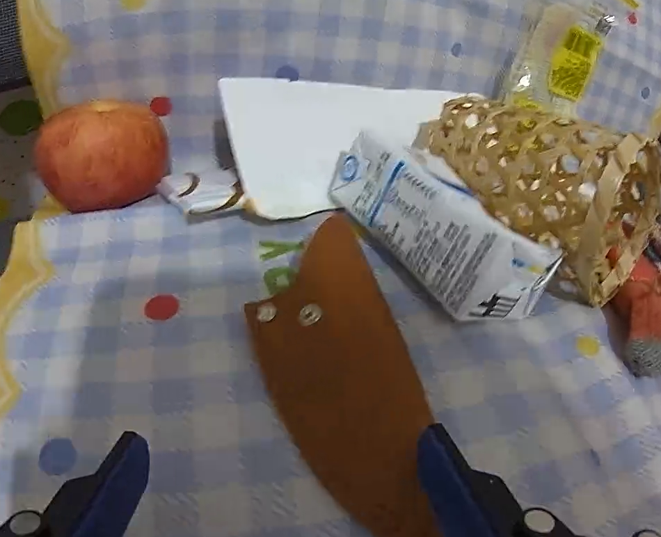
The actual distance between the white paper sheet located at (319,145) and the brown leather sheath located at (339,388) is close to 15 cm.
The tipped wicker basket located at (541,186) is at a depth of 20 cm.
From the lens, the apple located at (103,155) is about 20 cm away.
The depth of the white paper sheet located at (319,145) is 24 cm.
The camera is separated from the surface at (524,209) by 20 cm.
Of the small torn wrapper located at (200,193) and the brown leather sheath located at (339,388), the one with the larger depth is the small torn wrapper.
